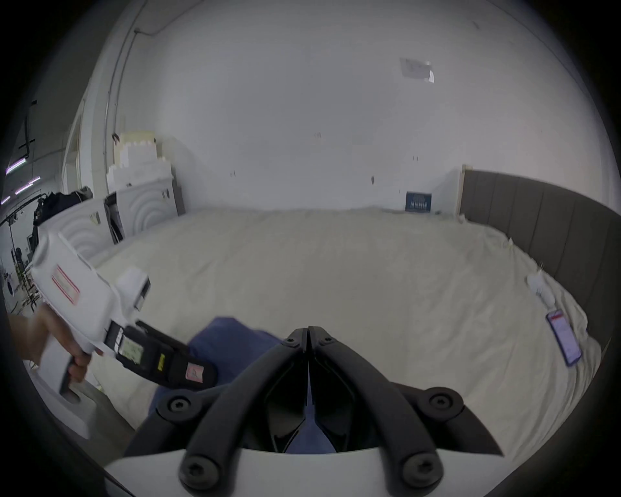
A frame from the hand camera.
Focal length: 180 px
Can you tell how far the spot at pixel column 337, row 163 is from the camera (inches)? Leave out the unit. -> 41.1
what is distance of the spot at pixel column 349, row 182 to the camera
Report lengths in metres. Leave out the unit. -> 1.076
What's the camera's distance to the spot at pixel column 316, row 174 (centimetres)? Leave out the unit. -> 110.1
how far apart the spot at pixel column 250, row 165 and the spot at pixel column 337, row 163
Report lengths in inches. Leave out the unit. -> 23.8
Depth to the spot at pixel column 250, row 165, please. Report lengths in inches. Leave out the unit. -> 45.7
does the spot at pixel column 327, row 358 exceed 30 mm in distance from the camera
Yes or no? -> Yes.
